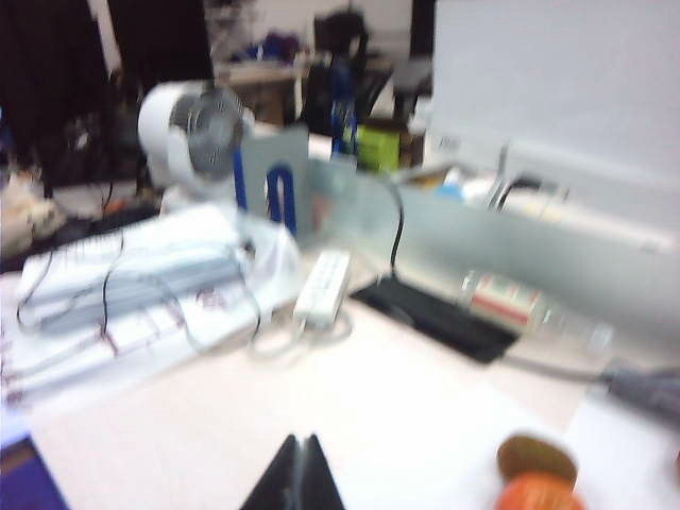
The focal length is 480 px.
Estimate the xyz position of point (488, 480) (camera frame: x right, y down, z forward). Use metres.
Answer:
(0.139, 0.223, 0.476)

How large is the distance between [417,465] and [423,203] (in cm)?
42.8

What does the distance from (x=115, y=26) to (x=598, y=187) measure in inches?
59.62

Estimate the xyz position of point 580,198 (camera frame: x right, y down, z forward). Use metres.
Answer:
(0.364, -0.086, 0.753)

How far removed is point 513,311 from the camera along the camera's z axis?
663 mm

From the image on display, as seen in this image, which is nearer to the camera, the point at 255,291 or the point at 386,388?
the point at 386,388

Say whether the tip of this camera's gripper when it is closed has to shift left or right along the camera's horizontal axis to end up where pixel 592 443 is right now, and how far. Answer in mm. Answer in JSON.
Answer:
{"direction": "right", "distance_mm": 269}

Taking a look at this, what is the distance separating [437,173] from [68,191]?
883mm

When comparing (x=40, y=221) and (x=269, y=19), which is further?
(x=269, y=19)

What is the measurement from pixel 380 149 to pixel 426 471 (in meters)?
0.758

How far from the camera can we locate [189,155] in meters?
0.985

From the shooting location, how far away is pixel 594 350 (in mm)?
627

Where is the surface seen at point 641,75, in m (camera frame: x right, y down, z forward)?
(0.390, -0.235, 0.641)

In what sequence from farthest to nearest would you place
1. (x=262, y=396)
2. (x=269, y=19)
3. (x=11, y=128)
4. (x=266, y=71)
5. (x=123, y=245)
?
1. (x=269, y=19)
2. (x=266, y=71)
3. (x=11, y=128)
4. (x=123, y=245)
5. (x=262, y=396)

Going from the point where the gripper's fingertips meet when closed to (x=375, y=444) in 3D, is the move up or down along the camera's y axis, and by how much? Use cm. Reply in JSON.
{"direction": "down", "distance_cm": 16.8}

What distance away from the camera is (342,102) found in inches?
41.08

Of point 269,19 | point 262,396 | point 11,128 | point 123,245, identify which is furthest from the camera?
point 269,19

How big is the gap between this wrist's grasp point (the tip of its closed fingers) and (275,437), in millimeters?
473

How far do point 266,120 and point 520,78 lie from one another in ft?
10.218

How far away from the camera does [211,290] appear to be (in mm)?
759

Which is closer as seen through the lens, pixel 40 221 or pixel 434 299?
pixel 434 299

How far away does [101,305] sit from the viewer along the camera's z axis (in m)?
0.693

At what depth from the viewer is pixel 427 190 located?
0.779 meters

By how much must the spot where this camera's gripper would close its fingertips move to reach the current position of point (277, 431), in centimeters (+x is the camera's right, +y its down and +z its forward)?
(-6.7, 16.2, 44.4)

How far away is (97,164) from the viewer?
1.244 metres

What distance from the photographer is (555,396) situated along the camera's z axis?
1.899 feet

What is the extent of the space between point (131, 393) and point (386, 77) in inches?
76.42
